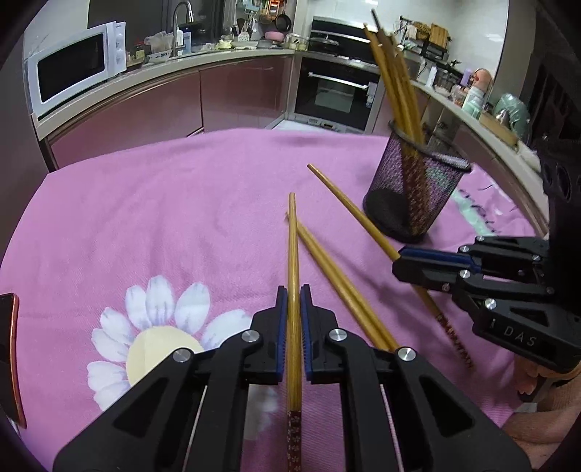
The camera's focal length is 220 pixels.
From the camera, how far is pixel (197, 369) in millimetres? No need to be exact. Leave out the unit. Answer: 60
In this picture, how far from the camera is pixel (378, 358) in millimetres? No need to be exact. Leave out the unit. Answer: 65
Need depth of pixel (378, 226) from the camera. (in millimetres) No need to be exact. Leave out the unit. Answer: 195
